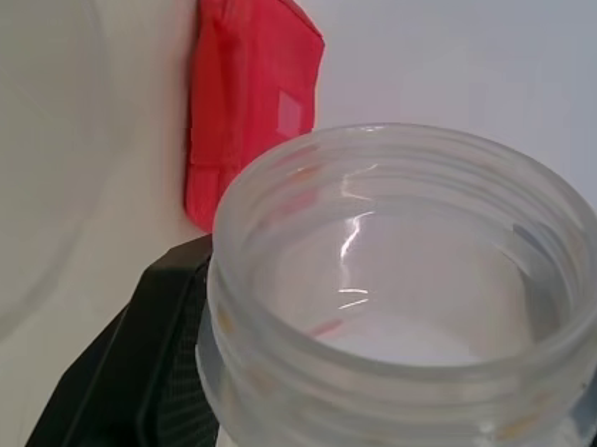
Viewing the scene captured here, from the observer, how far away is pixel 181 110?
473mm

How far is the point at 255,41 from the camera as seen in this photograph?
0.48 meters

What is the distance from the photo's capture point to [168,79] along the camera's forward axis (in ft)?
1.46

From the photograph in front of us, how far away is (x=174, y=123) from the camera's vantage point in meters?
0.46

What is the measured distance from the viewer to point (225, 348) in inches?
2.76

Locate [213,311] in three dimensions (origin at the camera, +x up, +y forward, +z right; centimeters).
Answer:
(-1.1, 7.2, -1.1)

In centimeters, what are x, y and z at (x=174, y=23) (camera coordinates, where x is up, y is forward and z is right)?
(16.1, 44.9, -10.0)

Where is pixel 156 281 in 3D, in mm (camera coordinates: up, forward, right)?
(-8, 75, -19)

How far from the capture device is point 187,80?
0.48 meters

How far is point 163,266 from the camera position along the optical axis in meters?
0.08

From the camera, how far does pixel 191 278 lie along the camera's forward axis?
0.246ft

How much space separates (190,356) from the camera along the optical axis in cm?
7.1
